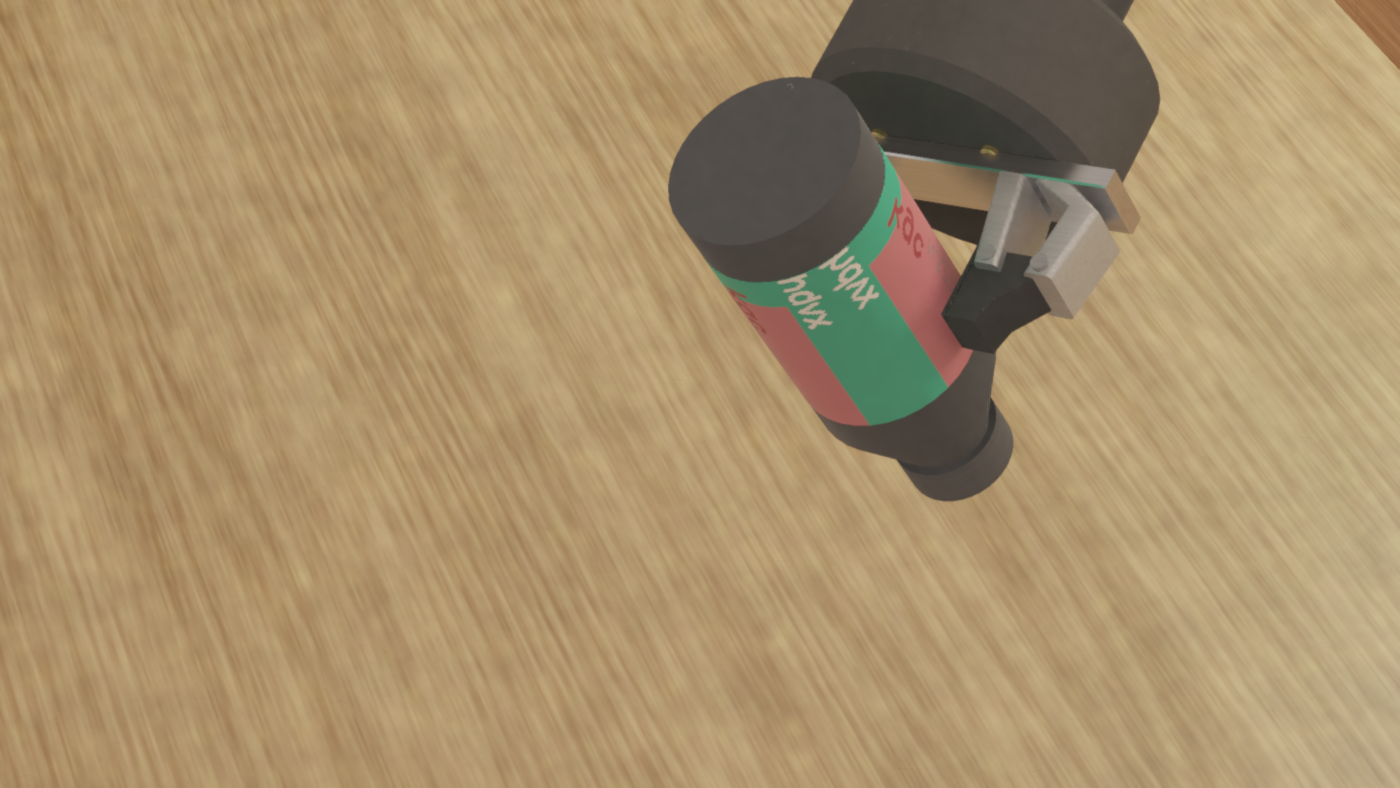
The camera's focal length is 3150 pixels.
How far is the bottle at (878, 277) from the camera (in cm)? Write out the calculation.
Physical span ≈ 4.9 cm
Endpoints: (772, 353), (936, 237)
Span in pixels = √((936 - 772)² + (353 - 237)²) = 201 px
Distance from the camera = focal length · physical span / span in pixels = 3150 · 4.9 / 201 = 76.8 cm
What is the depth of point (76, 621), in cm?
211.7
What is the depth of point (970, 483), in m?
0.825
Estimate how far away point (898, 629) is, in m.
2.138
